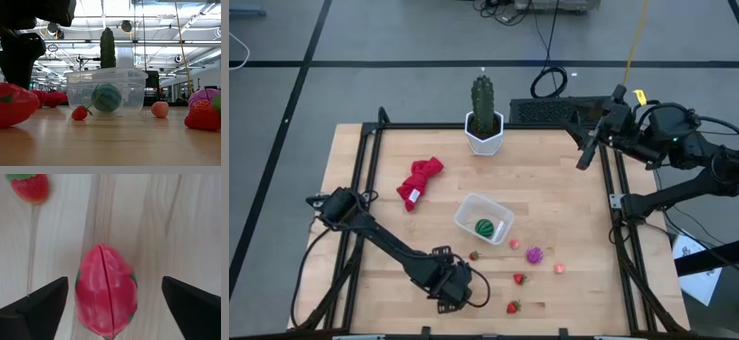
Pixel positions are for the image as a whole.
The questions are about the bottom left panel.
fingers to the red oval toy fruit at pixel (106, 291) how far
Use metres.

0.024 metres

